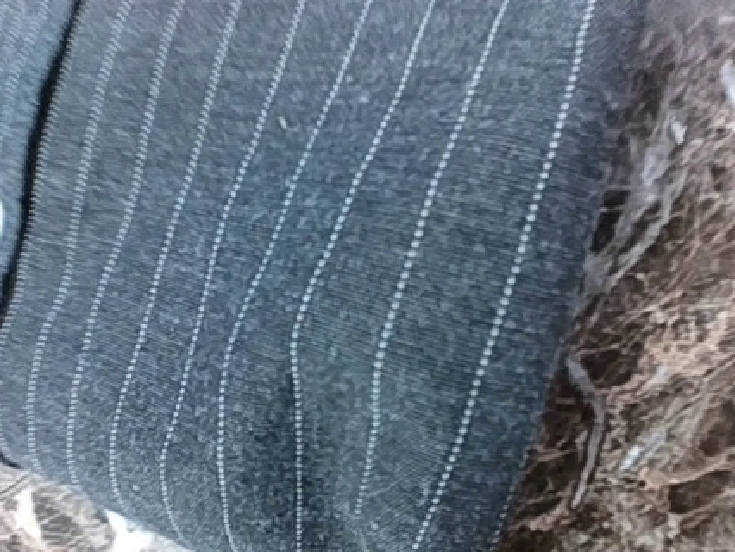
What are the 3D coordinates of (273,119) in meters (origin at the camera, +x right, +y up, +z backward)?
(-0.017, 0.028, -0.102)

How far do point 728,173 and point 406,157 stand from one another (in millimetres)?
54

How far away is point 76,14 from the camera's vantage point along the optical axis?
0.376ft

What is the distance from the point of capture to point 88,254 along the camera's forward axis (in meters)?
0.110

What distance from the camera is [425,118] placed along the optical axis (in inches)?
3.68

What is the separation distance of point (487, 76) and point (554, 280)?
0.034 meters

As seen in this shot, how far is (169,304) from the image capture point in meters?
0.105

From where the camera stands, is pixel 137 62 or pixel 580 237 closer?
pixel 580 237

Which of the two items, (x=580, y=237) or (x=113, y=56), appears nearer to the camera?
(x=580, y=237)

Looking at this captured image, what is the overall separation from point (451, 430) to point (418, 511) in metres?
0.015

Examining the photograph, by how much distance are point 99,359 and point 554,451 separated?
0.283ft

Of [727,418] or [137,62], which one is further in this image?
[137,62]

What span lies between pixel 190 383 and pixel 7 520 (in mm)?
100

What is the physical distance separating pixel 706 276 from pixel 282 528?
0.085m

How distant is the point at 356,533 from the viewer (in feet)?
0.308

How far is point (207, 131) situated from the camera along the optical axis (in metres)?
0.105

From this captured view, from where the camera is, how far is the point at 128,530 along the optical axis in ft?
0.409

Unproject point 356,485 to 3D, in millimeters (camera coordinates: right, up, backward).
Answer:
(-2, -35, -94)

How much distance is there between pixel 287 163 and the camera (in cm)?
10.1

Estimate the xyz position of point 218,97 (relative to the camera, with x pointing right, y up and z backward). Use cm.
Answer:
(-2.8, 3.3, -10.5)

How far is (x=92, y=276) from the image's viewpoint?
0.109 meters
